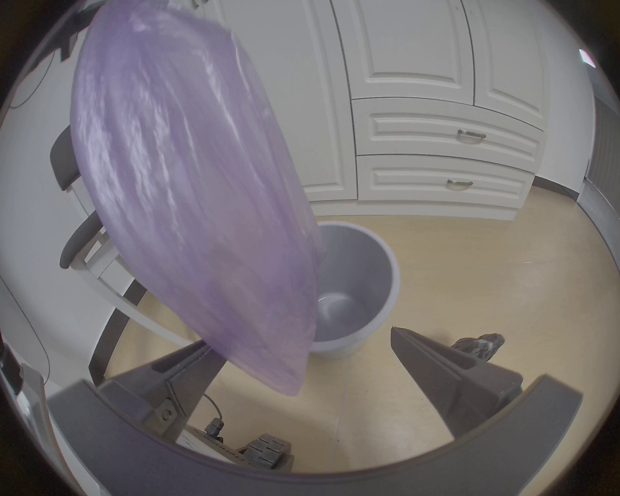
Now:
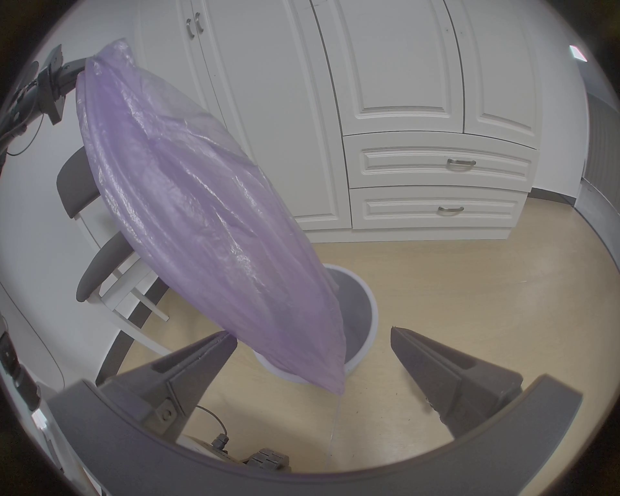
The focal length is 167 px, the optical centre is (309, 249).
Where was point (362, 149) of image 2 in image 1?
[371, 113]
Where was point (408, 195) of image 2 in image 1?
[417, 165]
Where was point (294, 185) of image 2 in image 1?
[298, 152]
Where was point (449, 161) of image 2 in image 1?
[459, 132]
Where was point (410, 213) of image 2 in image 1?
[419, 184]
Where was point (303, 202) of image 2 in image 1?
[307, 170]
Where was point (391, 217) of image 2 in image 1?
[399, 188]
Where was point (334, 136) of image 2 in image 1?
[342, 99]
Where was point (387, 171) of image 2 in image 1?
[397, 138]
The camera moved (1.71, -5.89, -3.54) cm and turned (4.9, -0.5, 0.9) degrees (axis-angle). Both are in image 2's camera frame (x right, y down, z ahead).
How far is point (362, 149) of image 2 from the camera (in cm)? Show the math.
Match in image 1: (371, 113)
Lens distortion: too large to triangulate
Depth by eye ≈ 47.1 cm
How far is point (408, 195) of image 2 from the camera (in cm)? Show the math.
Match in image 1: (417, 165)
Lens distortion: too large to triangulate
Depth by eye ≈ 53.6 cm
